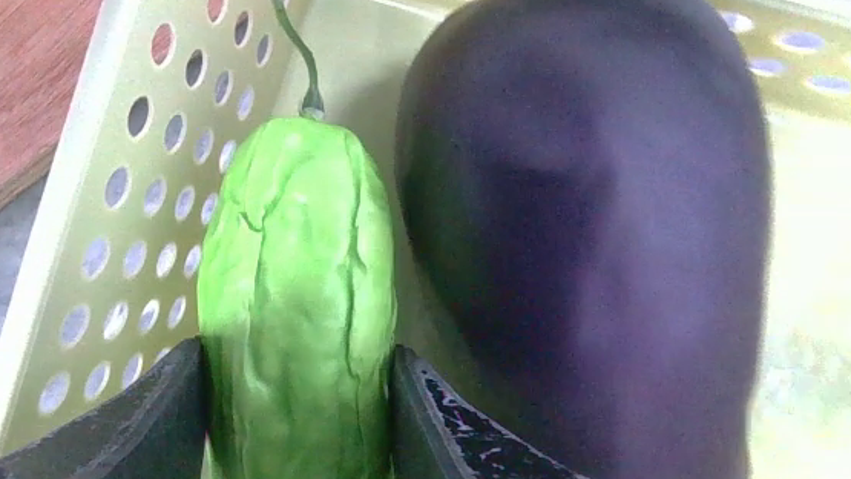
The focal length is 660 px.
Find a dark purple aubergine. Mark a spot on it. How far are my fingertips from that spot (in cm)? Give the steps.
Where the fingertips would meet: pixel (305, 360), depth: about 14.9 cm
Dark purple aubergine: pixel (584, 169), depth: about 11.7 cm
Ahead = object depth - fingertip depth = 11.7 - 14.9 = -3.2 cm
Right of the fingertips: about 5.1 cm
Down from the fingertips: about -3.7 cm
Total distance = sqrt(ahead^2 + right^2 + down^2) = sqrt((-3.2)^2 + 5.1^2 + (-3.7)^2) = 7.1 cm
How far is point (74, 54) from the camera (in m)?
0.197
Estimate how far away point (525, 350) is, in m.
0.129
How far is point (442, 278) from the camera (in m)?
0.137
